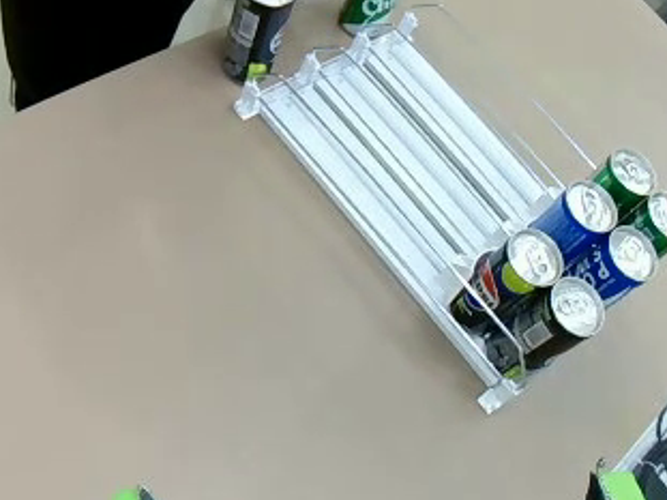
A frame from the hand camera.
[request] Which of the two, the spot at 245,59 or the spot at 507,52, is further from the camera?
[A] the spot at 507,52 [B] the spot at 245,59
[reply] [A] the spot at 507,52
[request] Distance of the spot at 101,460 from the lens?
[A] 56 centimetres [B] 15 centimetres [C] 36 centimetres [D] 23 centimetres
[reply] [A] 56 centimetres
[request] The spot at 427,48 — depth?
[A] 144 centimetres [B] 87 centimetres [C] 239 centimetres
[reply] [B] 87 centimetres
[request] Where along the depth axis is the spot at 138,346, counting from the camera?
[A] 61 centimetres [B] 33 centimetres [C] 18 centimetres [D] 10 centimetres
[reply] [A] 61 centimetres
